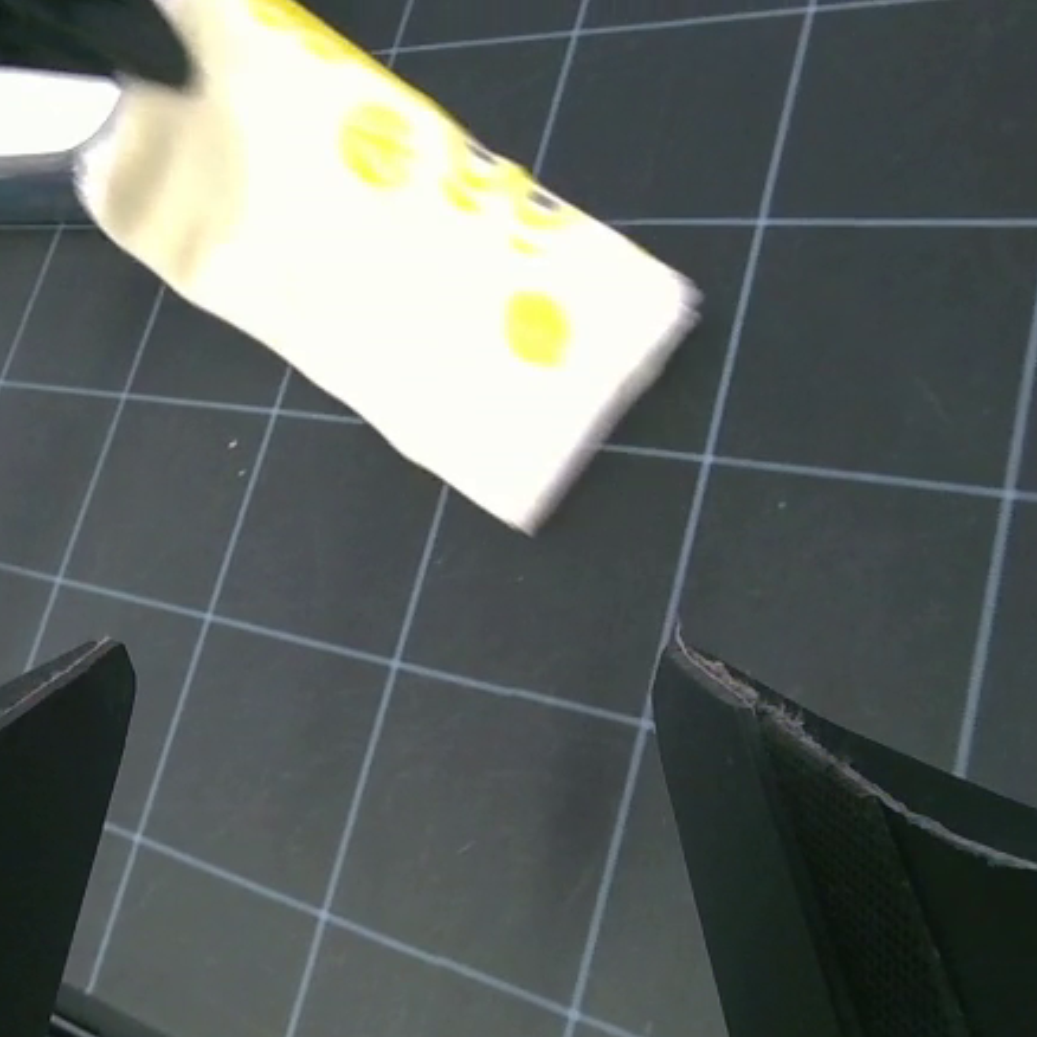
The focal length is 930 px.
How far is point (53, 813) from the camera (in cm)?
11.8
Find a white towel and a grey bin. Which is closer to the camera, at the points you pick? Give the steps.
White towel: pixel (297, 192), depth: about 38.3 cm
Grey bin: pixel (13, 188), depth: about 55.0 cm
Depths: 38.3 < 55.0
Closer: white towel
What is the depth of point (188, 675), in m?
0.45
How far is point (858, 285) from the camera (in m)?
0.36
